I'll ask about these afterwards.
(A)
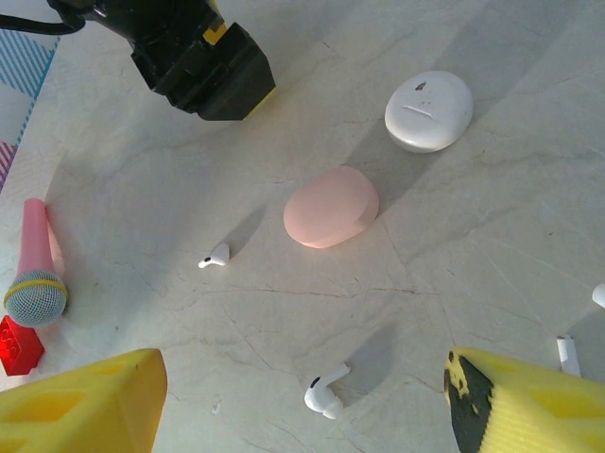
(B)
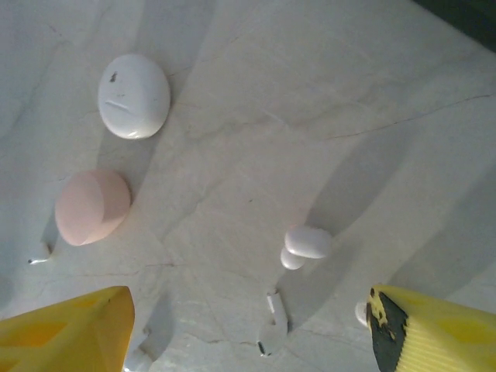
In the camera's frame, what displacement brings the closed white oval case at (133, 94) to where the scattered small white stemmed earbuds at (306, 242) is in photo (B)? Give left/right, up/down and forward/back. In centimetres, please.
right by 8.9; down by 7.6; back by 3.1
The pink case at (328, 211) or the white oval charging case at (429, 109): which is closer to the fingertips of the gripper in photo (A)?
pink case
